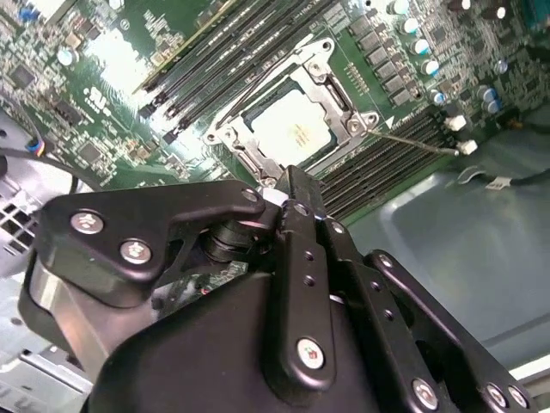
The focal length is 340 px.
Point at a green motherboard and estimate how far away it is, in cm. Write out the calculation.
Pixel: (143, 92)
Endpoints: (25, 109), (533, 109)
Size in the image = 533 − 25 = 508 px
Actual size ≈ 34.2 cm
Distance from the camera = focal length × actual size / size in the image = 340 × 34.2 / 508 = 22.9 cm
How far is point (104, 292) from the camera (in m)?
0.07
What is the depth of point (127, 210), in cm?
7.9
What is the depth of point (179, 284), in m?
0.31
